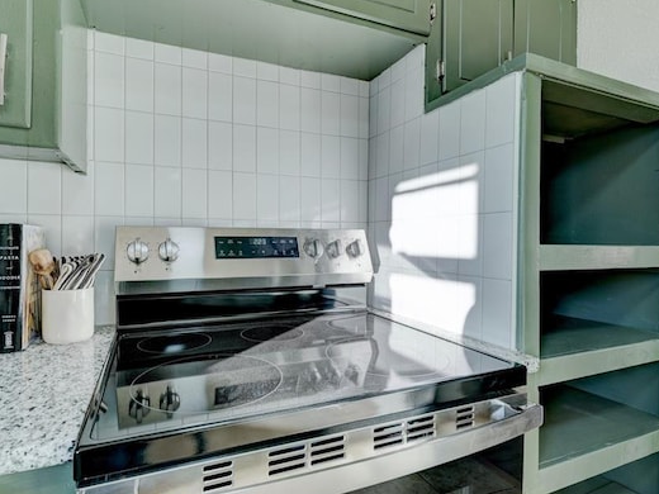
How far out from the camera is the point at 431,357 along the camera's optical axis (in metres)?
0.92

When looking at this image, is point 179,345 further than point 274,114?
No

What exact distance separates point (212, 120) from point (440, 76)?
0.78m

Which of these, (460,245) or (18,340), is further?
(460,245)

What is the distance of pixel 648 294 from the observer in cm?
133

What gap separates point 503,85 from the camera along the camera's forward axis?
100 cm

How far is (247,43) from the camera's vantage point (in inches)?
49.3

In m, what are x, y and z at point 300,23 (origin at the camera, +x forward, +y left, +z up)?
(1.13, 0.09, 0.66)

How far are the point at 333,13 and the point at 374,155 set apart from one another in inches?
22.6

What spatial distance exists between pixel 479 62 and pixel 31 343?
157 cm

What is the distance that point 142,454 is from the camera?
0.51m

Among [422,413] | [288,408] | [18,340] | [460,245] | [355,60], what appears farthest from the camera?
[355,60]

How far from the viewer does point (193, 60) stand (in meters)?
1.27

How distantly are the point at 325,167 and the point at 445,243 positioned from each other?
0.58 meters

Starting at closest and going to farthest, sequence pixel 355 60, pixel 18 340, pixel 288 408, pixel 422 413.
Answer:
pixel 288 408, pixel 422 413, pixel 18 340, pixel 355 60

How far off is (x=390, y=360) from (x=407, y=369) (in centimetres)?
6

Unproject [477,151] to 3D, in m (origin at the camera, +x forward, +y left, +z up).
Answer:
(1.08, -0.40, 0.26)

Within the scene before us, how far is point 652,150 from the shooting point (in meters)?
1.32

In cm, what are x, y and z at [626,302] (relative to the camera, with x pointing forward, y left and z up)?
(139, -102, -19)

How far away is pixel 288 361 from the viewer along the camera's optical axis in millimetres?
875

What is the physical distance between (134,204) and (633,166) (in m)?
1.67

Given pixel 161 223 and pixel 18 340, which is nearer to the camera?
pixel 18 340

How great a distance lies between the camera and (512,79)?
972mm
